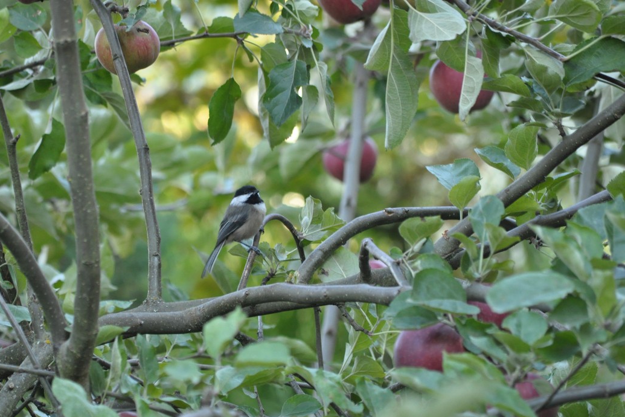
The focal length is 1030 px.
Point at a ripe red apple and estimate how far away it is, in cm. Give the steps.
Location: (426, 347)
Edges: (394, 355), (461, 337)
Span in pixels = sqrt((461 - 394)^2 + (355 - 337)^2) = 69 px
Real span: about 7.3 cm
Distance from the camera = focal length * real span / span in pixels = 1030 * 7.3 / 69 = 109.0 cm
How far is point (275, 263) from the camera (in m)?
1.370
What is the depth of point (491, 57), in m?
1.336
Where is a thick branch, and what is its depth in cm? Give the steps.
Location: (249, 304)
Edges: (99, 324), (397, 287)
Span in pixels = sqrt((397 - 99)^2 + (324 - 287)^2) = 300 px
Real span: about 33.8 cm
Distance from the camera = focal length * real span / span in pixels = 1030 * 33.8 / 300 = 116.0 cm
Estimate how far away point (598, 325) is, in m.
0.966
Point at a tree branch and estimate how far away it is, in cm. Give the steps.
Location: (363, 226)
Edges: (298, 268), (455, 207)
Span in pixels = sqrt((455 - 298)^2 + (268 - 207)^2) = 168 px
Real span: about 20.6 cm
Distance from the camera = focal length * real span / span in pixels = 1030 * 20.6 / 168 = 126.3 cm
